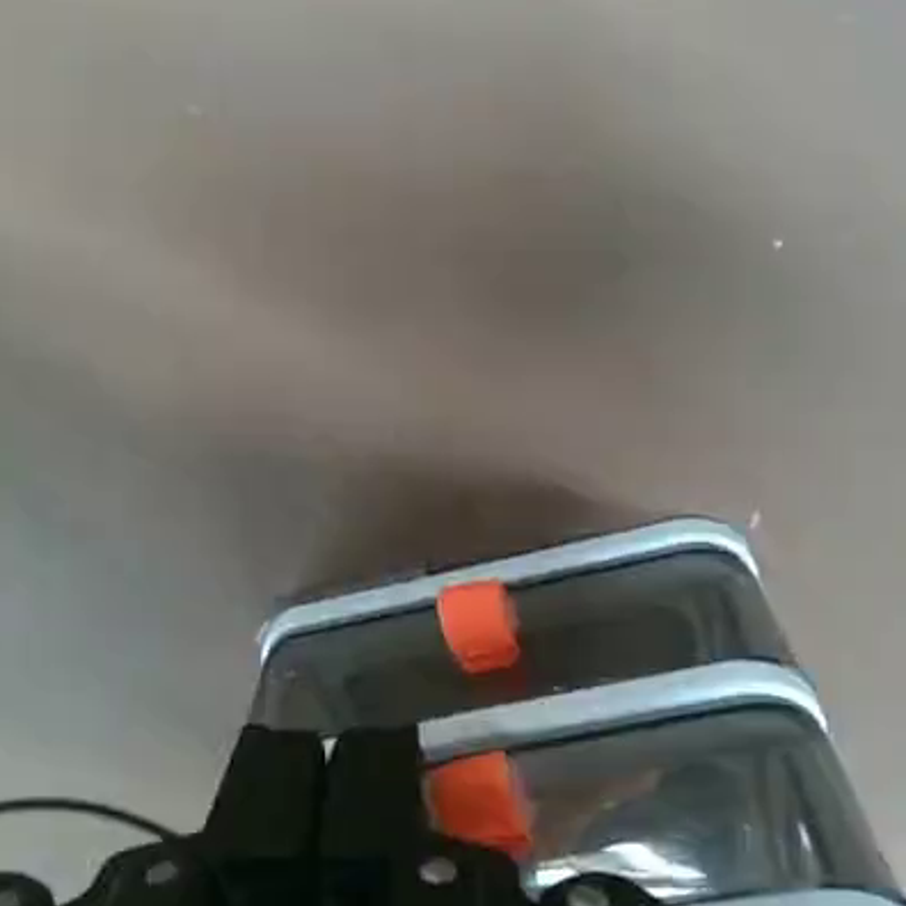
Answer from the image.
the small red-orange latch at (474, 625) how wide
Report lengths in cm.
1.6 cm, roughly.

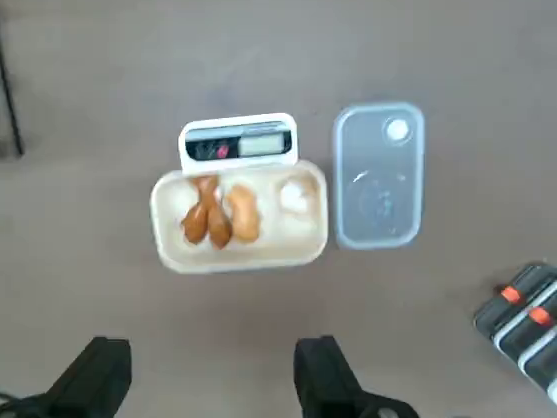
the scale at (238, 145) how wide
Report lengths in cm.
6.2 cm, roughly.

